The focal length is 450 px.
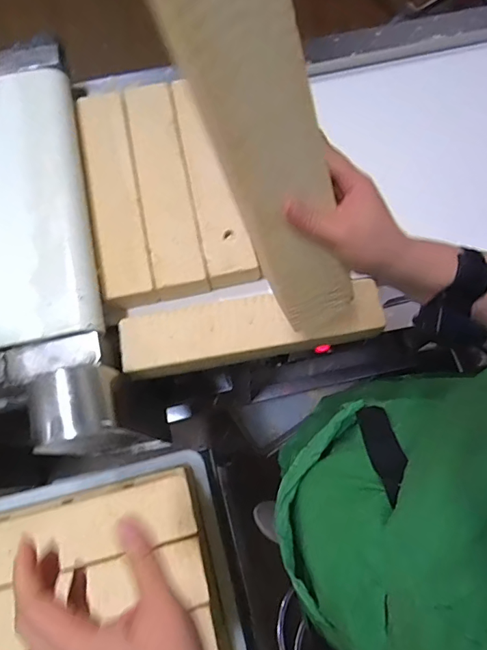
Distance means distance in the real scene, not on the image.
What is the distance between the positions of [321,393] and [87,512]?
980mm

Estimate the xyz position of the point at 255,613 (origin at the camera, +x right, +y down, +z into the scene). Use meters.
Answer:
(0.035, 0.842, 1.311)

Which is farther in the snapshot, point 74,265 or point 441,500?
point 74,265

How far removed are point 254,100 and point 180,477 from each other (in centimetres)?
48.2

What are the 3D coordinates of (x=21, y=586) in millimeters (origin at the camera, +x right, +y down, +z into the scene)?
(-137, 161, 277)

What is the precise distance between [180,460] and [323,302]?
15.74 inches

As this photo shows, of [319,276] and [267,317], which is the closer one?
[319,276]

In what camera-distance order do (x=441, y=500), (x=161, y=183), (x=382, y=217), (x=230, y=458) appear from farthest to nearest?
(x=230, y=458), (x=161, y=183), (x=382, y=217), (x=441, y=500)

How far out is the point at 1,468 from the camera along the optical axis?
3.172ft

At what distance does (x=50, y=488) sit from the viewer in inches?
28.26

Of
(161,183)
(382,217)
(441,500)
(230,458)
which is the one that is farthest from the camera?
(230,458)

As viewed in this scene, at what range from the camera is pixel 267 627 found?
130.7 centimetres

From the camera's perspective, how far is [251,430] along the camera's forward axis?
4.806 ft

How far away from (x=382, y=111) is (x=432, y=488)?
2.757ft

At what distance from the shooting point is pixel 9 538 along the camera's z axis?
58.4 centimetres

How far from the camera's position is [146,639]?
0.853 feet

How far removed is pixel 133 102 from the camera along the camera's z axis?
28.31 inches

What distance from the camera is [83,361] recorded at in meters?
0.554

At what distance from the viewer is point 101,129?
0.703 m

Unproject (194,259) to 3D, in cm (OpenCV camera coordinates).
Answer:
(-7.0, -9.4, 64.4)

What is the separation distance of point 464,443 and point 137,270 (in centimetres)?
48.8

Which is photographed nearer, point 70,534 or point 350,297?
point 350,297

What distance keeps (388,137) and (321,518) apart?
81.8 cm
